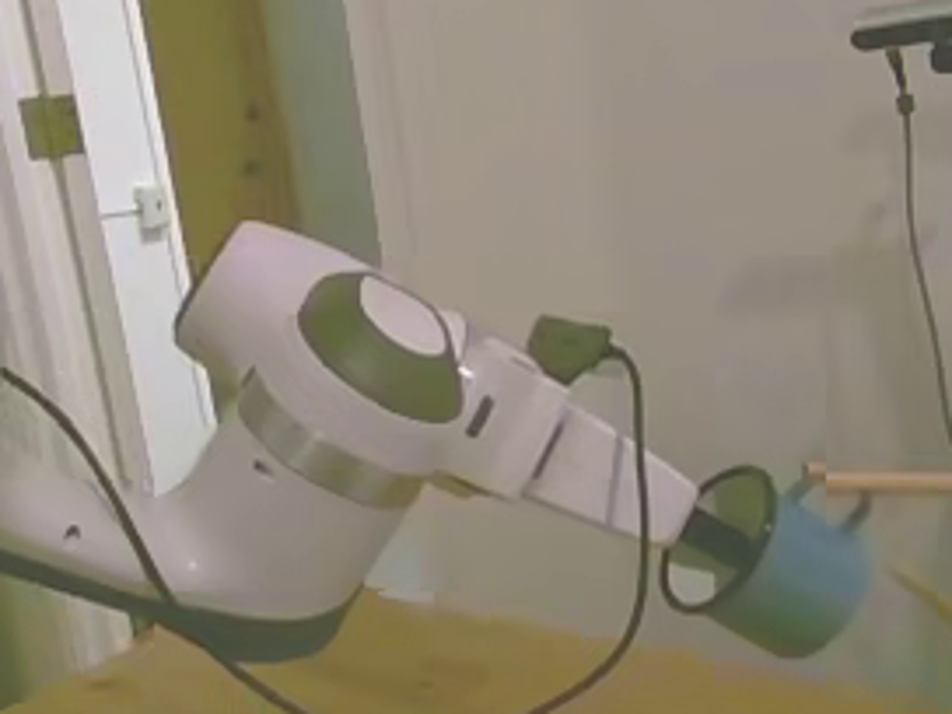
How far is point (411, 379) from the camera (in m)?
0.595
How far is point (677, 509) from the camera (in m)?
0.674
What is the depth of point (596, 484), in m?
0.664
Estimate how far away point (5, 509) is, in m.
0.549
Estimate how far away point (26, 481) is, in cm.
56.7
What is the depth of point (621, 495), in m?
0.666
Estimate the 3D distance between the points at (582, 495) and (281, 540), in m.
0.149
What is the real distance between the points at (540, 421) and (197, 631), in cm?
18.7
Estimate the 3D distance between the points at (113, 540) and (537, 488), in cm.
20.2
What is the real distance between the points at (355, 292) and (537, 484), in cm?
13.3
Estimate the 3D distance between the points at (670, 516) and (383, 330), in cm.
17.4
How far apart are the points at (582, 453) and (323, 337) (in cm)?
14.6
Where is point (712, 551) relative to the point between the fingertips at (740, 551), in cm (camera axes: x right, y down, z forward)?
-1.9, -0.2, -1.9
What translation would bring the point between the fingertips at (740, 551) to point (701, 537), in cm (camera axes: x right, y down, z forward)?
-2.6, -1.0, -2.5
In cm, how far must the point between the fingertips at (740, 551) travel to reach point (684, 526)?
5.2
